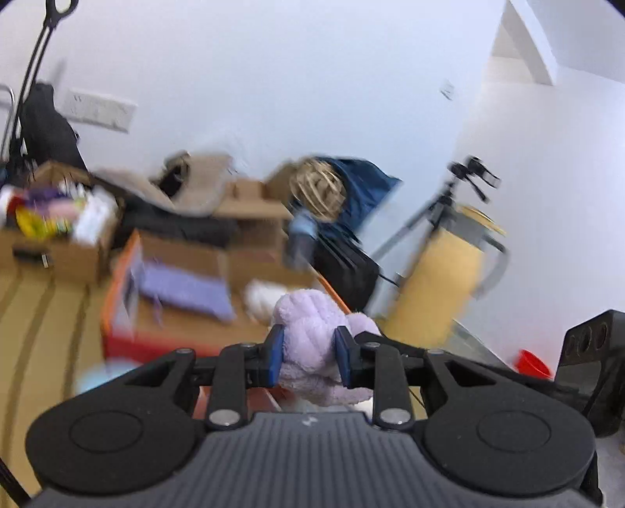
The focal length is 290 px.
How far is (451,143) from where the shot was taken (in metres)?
1.291

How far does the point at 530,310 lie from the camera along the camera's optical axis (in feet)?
5.275

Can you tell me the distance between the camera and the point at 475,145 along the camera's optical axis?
83.54 inches

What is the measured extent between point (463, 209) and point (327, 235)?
19.35 inches

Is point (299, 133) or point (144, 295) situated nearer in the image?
point (144, 295)

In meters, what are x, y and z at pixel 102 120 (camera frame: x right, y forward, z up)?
(-0.633, 0.643, 0.424)

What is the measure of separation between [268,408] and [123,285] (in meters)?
0.203

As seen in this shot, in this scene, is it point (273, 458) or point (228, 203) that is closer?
point (273, 458)

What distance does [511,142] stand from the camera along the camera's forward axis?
72.81 inches

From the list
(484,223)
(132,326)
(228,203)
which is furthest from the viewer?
(228,203)

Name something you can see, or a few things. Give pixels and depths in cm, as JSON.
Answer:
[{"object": "lilac plush toy", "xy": [312, 336], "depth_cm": 14.2}, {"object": "orange-rimmed box", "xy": [117, 297], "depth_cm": 24.6}]

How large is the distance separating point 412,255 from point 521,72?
2279 mm

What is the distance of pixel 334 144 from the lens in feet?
3.385

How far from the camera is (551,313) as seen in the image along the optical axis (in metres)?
1.467

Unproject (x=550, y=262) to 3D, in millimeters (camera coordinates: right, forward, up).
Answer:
(1668, 1523, -12)

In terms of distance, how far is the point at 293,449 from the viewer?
1.94 inches

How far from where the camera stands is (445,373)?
3.07 inches

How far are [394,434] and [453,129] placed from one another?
1.564 m
